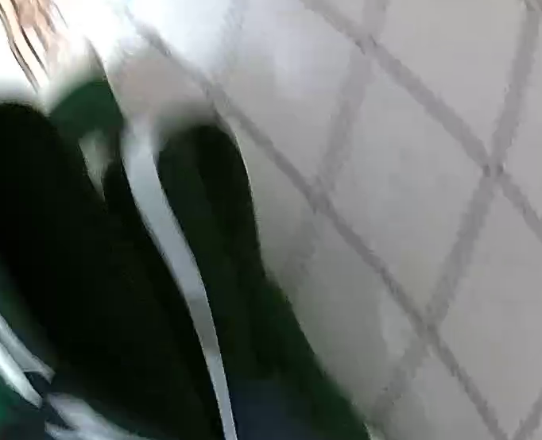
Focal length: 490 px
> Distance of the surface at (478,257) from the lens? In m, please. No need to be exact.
approx. 0.19 m
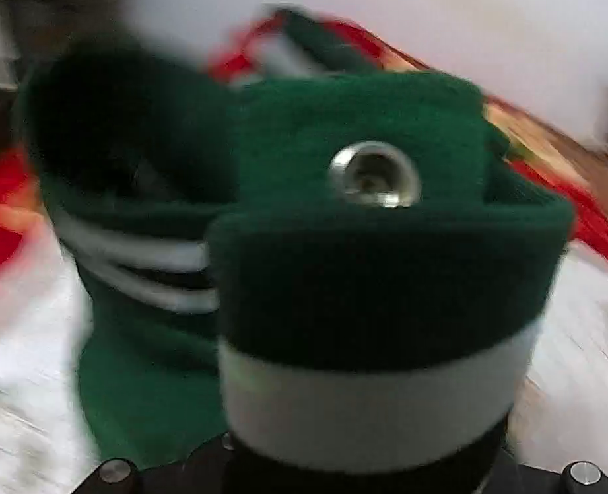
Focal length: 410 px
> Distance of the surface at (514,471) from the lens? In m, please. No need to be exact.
approx. 0.06 m
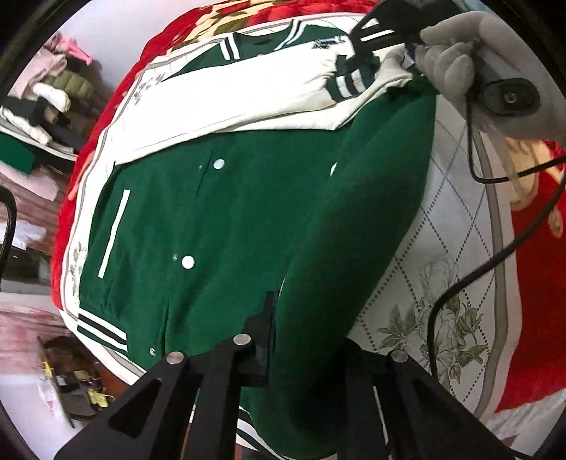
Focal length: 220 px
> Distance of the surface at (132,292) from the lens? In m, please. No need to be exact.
approx. 0.25 m
